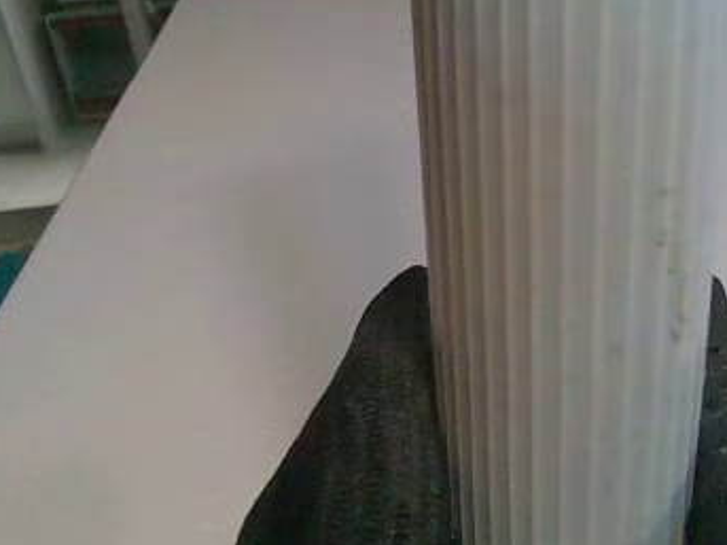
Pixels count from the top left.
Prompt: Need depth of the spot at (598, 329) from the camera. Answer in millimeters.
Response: 59 millimeters

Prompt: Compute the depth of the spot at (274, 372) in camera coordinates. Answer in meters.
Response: 0.294 meters

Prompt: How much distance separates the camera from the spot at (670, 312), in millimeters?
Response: 59 millimeters

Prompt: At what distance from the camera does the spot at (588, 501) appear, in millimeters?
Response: 64 millimeters

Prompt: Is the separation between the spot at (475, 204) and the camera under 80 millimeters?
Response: yes

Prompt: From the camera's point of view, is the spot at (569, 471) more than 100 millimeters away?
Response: no

